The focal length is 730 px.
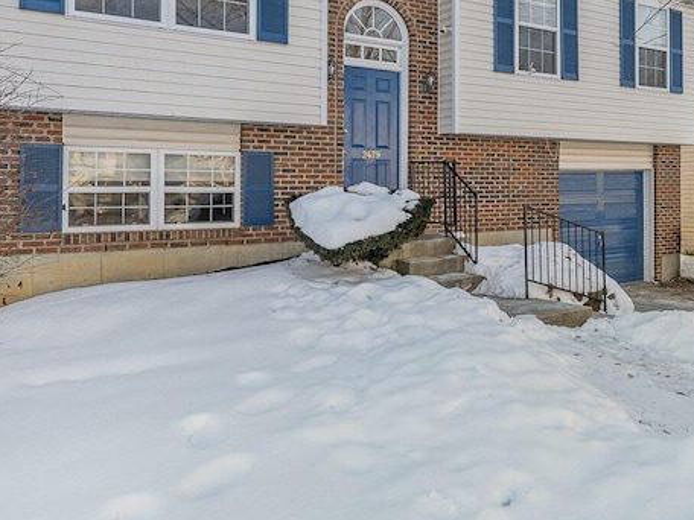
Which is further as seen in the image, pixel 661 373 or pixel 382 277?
pixel 382 277

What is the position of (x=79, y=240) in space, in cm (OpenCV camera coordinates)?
(-292, -26, 921)

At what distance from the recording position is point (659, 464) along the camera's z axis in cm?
338

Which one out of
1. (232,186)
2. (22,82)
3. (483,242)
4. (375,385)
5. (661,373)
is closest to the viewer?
(375,385)

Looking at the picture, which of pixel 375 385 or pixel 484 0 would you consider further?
pixel 484 0

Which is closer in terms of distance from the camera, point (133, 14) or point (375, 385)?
point (375, 385)

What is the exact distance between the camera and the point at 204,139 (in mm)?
9740

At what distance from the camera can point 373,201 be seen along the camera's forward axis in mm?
8586

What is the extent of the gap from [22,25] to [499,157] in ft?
22.1

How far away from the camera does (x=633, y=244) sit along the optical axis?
13.5 m

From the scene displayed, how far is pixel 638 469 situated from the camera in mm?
3368

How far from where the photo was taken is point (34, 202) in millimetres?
8920

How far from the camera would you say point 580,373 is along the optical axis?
5.24 m

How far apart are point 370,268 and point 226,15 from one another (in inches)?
141

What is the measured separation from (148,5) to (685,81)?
951 centimetres

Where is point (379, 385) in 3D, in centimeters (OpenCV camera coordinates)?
(23, 77, 471)

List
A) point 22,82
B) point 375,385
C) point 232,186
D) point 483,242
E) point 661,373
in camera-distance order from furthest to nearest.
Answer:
point 483,242
point 232,186
point 22,82
point 661,373
point 375,385

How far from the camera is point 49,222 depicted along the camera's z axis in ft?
29.6

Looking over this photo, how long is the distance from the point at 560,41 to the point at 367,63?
3.42 m

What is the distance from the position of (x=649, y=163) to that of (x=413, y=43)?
562 centimetres

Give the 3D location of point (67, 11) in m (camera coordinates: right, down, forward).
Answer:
(-2.91, -2.70, 8.44)

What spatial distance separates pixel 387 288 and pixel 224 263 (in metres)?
3.04

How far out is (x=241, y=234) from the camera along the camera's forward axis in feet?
32.7
